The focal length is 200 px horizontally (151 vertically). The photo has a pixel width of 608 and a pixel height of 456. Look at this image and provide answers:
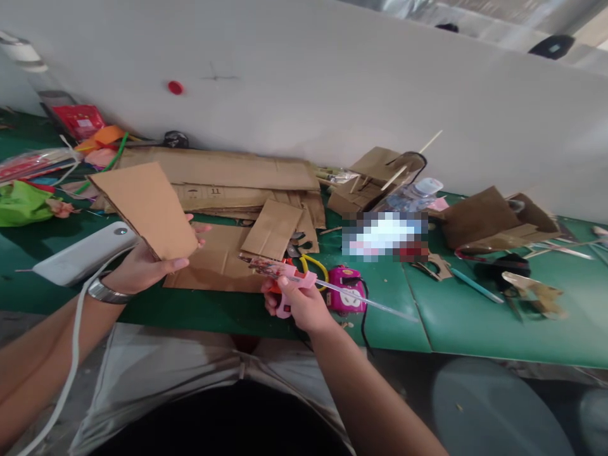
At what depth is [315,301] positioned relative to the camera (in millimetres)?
303

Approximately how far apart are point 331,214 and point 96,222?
0.527 m

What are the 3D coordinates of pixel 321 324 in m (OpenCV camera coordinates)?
(0.023, 0.181, 0.291)

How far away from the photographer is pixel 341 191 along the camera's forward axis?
0.485m

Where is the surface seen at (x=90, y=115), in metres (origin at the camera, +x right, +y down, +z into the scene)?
(-0.534, -0.378, 0.417)

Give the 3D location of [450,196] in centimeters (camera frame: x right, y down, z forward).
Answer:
(51.7, -15.2, 81.7)

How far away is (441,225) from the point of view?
2.104 feet

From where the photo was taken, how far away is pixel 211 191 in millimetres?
442

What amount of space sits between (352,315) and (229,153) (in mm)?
609

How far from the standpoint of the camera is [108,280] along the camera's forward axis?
0.747ft

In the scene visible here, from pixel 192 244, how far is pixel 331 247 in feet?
0.993

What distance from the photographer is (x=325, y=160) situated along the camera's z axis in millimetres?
662

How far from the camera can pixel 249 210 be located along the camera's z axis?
17.96 inches

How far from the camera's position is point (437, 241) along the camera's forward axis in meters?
0.620

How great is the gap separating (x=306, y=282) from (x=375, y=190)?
33.0 centimetres

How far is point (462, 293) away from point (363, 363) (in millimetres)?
350

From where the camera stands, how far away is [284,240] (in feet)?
1.392

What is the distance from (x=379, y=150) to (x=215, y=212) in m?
0.375
